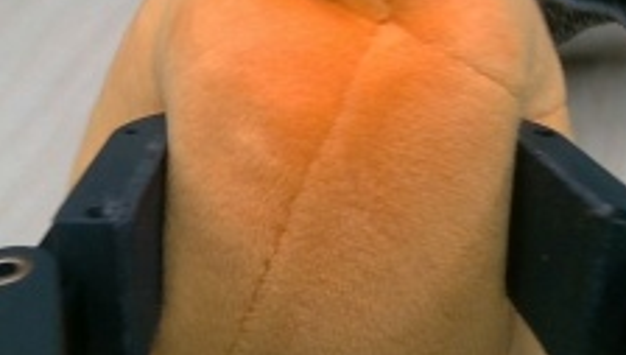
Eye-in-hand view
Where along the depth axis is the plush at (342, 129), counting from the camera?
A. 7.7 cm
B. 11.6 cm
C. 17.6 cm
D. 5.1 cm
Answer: A. 7.7 cm
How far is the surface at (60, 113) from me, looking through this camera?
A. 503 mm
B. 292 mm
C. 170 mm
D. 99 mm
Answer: B. 292 mm
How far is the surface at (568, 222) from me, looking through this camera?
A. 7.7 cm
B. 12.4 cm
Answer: A. 7.7 cm
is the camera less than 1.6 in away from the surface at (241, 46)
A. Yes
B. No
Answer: B. No
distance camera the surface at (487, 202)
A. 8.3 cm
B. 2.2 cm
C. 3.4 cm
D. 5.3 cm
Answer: A. 8.3 cm
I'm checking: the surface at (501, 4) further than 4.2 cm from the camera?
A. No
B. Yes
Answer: B. Yes
